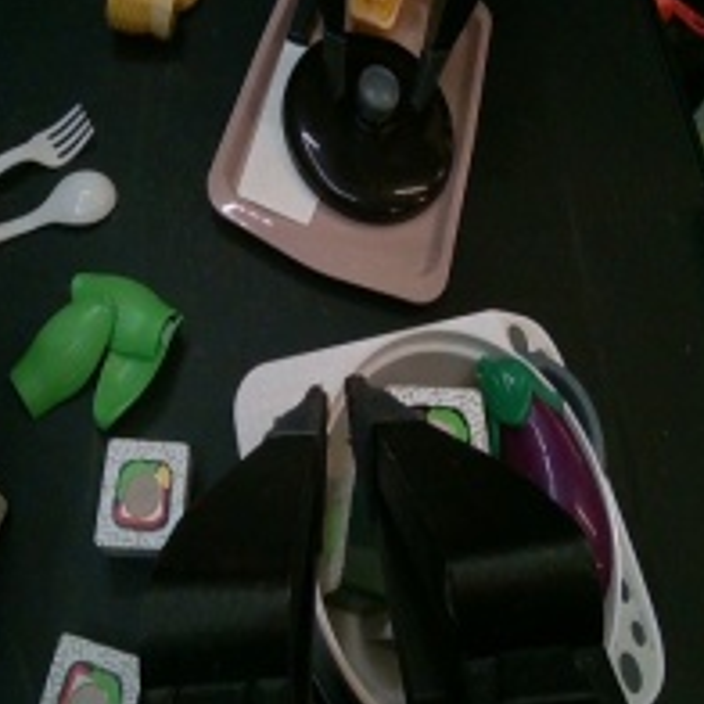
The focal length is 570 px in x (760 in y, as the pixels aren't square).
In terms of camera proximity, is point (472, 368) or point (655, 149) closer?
point (472, 368)

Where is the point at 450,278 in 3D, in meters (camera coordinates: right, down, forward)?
(0.059, -0.034, 0.341)

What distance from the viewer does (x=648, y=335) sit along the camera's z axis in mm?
354

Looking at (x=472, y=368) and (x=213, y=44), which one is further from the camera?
(x=213, y=44)

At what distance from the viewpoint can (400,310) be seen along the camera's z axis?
329 mm

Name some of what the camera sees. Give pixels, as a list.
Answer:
- pot [382,695]

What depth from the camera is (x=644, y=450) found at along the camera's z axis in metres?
0.331

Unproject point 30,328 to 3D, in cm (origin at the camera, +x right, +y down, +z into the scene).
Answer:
(-17.0, -0.9, 29.0)

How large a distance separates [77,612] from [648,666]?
26.0 centimetres

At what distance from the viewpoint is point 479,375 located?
0.254 m

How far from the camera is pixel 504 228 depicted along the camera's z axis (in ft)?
1.183

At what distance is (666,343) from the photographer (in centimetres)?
35.5

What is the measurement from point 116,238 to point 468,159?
0.217 meters

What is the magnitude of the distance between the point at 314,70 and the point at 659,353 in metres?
0.250

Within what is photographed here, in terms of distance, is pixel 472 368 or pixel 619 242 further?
pixel 619 242

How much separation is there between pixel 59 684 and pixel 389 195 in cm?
24.4

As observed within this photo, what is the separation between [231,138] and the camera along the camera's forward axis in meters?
0.330

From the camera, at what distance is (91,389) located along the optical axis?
0.927ft
